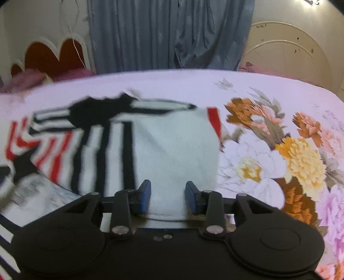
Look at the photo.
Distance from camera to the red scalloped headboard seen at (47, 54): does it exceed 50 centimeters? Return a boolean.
True
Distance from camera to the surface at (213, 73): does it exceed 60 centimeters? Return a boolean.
False
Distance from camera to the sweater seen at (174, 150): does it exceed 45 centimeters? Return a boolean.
False
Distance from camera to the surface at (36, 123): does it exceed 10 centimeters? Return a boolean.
True
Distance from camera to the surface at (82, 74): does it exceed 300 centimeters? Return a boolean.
False
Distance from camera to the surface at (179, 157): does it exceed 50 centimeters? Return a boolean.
False
